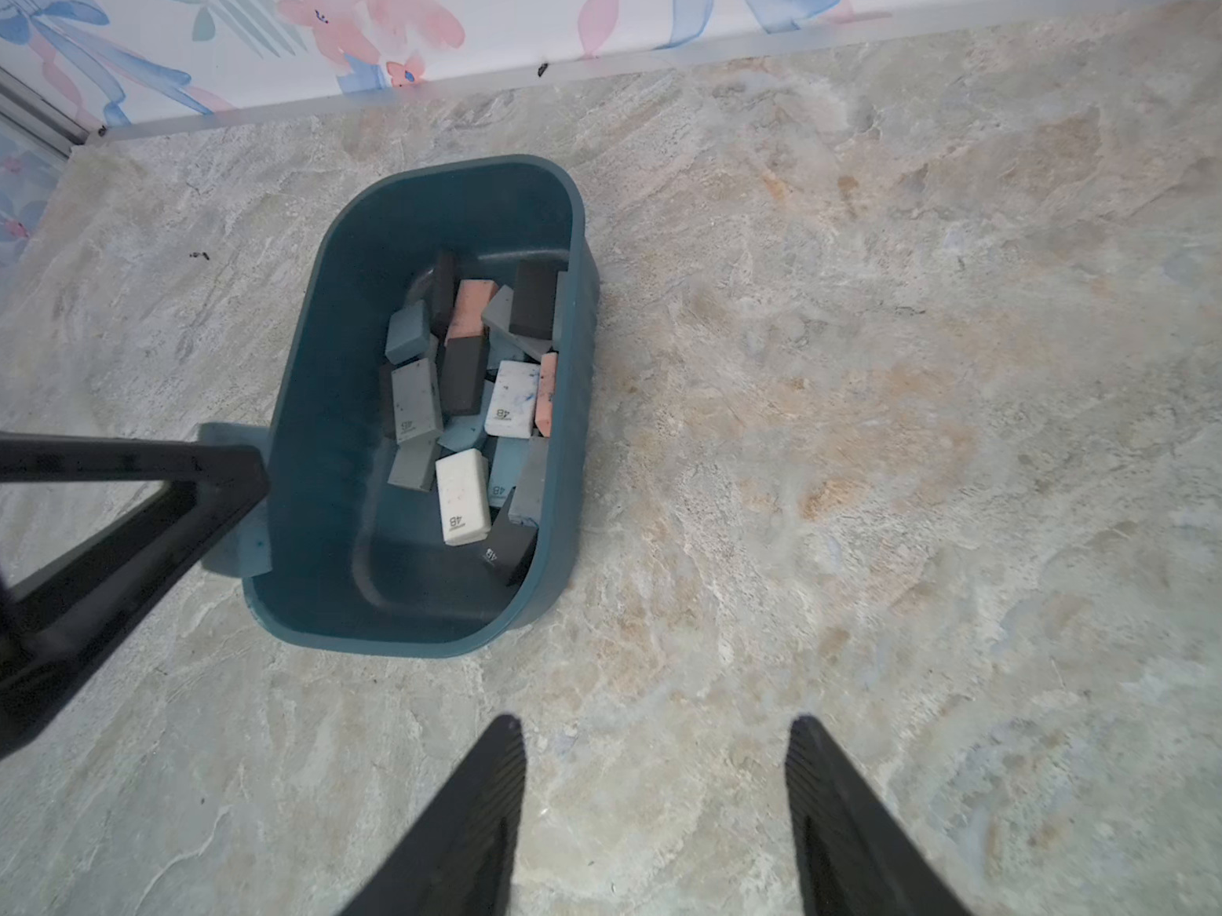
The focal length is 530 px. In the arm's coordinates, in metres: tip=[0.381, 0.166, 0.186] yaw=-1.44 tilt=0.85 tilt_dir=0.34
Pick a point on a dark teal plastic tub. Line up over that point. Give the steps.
Dark teal plastic tub: pixel (366, 587)
Where the gripper would land: (742, 694)
Error right in the picture ~ -0.210 m
Error up in the picture ~ 0.049 m
Picture right, in the arm's axes = (cos(yaw), sin(yaw)) = (cos(-1.44), sin(-1.44)) = (0.130, -0.991)
Picture up, in the arm's axes = (-sin(yaw), cos(yaw)) = (0.991, 0.130)
Move = error right * picture right + error up * picture up = -0.210 * (0.130, -0.991) + 0.049 * (0.991, 0.130) = (0.021, 0.214) m
Goal = tip + move = (0.381, 0.166) + (0.021, 0.214) = (0.402, 0.380) m
Distance to move = sqrt(0.021**2 + 0.214**2) = 0.215 m
Lined up before moving (within 0.02 m)? 0.215 >= 0.02, so no
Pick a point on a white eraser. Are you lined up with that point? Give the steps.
White eraser: pixel (460, 469)
Where the gripper would land: (742, 694)
Error right in the picture ~ -0.147 m
Error up in the picture ~ 0.104 m
Picture right, in the arm's axes = (cos(yaw), sin(yaw)) = (cos(-1.44), sin(-1.44)) = (0.130, -0.991)
Picture up, in the arm's axes = (-sin(yaw), cos(yaw)) = (0.991, 0.130)
Move = error right * picture right + error up * picture up = -0.147 * (0.130, -0.991) + 0.104 * (0.991, 0.130) = (0.084, 0.159) m
Goal = tip + move = (0.381, 0.166) + (0.084, 0.159) = (0.465, 0.325) m
Distance to move = sqrt(0.084**2 + 0.159**2) = 0.180 m
Lined up (within 0.02 m)? 0.180 >= 0.02, so no
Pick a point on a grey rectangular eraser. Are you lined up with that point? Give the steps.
Grey rectangular eraser: pixel (528, 482)
Where the gripper would land: (742, 694)
Error right in the picture ~ -0.100 m
Error up in the picture ~ 0.092 m
Picture right, in the arm's axes = (cos(yaw), sin(yaw)) = (cos(-1.44), sin(-1.44)) = (0.130, -0.991)
Picture up, in the arm's axes = (-sin(yaw), cos(yaw)) = (0.991, 0.130)
Move = error right * picture right + error up * picture up = -0.100 * (0.130, -0.991) + 0.092 * (0.991, 0.130) = (0.078, 0.111) m
Goal = tip + move = (0.381, 0.166) + (0.078, 0.111) = (0.459, 0.277) m
Distance to move = sqrt(0.078**2 + 0.111**2) = 0.136 m
Lined up (within 0.02 m)? 0.136 >= 0.02, so no
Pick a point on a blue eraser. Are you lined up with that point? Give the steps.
Blue eraser: pixel (407, 335)
Where the gripper would land: (742, 694)
Error right in the picture ~ -0.190 m
Error up in the picture ~ 0.184 m
Picture right, in the arm's axes = (cos(yaw), sin(yaw)) = (cos(-1.44), sin(-1.44)) = (0.130, -0.991)
Picture up, in the arm's axes = (-sin(yaw), cos(yaw)) = (0.991, 0.130)
Move = error right * picture right + error up * picture up = -0.190 * (0.130, -0.991) + 0.184 * (0.991, 0.130) = (0.158, 0.212) m
Goal = tip + move = (0.381, 0.166) + (0.158, 0.212) = (0.539, 0.378) m
Distance to move = sqrt(0.158**2 + 0.212**2) = 0.264 m
Lined up (within 0.02 m)? 0.264 >= 0.02, so no
